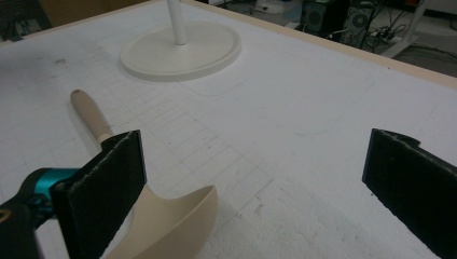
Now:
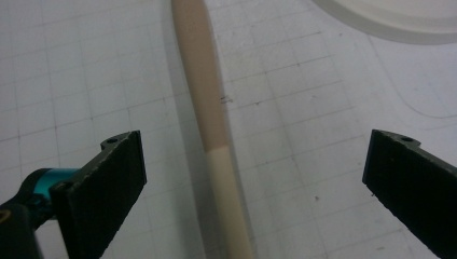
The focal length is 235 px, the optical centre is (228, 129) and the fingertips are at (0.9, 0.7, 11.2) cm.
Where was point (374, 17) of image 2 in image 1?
[174, 73]
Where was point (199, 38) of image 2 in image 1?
[87, 105]
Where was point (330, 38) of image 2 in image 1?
[159, 88]
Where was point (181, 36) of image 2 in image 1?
[78, 108]
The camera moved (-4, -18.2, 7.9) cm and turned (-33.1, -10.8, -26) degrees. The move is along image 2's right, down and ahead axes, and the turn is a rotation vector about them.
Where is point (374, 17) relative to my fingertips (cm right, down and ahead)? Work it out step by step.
In image 1: (174, 73)
Lens distortion: small
Without the rotation = (174, 73) rotated by (33.1, 10.8, 26) degrees = (288, -128)
Shift in y = -128 - 17 = -145 px
Pixels from centre = -128 - 129 = -257 px
Depth = (focal length × move down - pixels from centre × move ahead) / shift = (235 × (-18.2) - (-257) × 7.9) / (-145) = (-4277 - (-2030.3)) / (-145) = -2246.7 / (-145) = 15.5 cm
Right of the camera = (x - centre x) × depth / focal length = (374 - 228) × 15.5 / 235 = 9.6 cm
Down from the camera = (y - centre y) × depth / focal length = (17 - 129) × 15.5 / 235 = -7.4 cm
Offset = (right, down, depth) - fingertips = (9.6, -7.4, 15.5) - (0.9, 0.7, 11.2) = (8.7, -8.1, 4.3) cm
Between the fingers? no
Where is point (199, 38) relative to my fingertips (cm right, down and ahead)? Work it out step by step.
In image 1: (87, 105)
Lens distortion: small
Without the rotation = (87, 105) rotated by (33.1, 10.8, 26) degrees = (169, -119)
Shift in y = -119 - 38 = -157 px
Pixels from centre = -119 - 129 = -248 px
Depth = (focal length × move down - pixels from centre × move ahead) / shift = (235 × (-18.2) - (-248) × 7.9) / (-157) = (-4277 - (-1959.2)) / (-157) = -2317.8 / (-157) = 14.8 cm
Right of the camera = (x - centre x) × depth / focal length = (199 - 228) × 14.8 / 235 = -1.8 cm
Down from the camera = (y - centre y) × depth / focal length = (38 - 129) × 14.8 / 235 = -5.7 cm
Offset = (right, down, depth) - fingertips = (-1.8, -5.7, 14.8) - (0.9, 0.7, 11.2) = (-2.7, -6.4, 3.6) cm
Between the fingers? no
